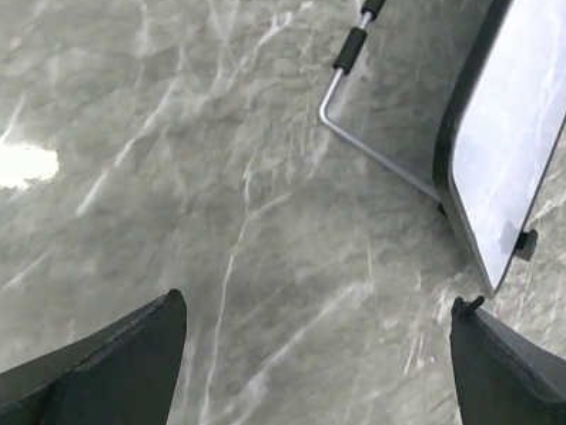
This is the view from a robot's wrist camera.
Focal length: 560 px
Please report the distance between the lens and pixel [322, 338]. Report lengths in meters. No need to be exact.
That's 0.32m.
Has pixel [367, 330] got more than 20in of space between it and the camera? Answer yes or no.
no
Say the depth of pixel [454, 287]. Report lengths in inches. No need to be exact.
14in, roughly.
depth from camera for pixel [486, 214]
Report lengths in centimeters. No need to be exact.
Depth: 24cm.
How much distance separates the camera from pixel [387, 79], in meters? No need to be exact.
Roughly 0.34m.
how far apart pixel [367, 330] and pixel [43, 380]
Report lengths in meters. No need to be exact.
~0.26m
